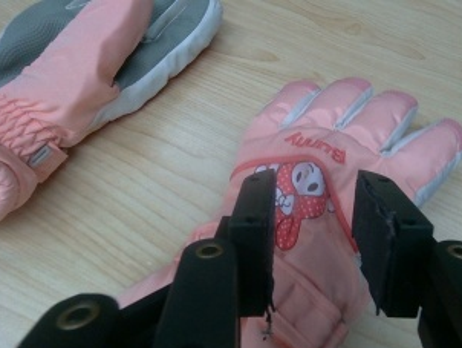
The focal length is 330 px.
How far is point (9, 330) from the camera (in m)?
0.161
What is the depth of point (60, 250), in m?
0.177
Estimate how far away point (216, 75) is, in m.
0.233
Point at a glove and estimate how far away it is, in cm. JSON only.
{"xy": [86, 57], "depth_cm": 17.4}
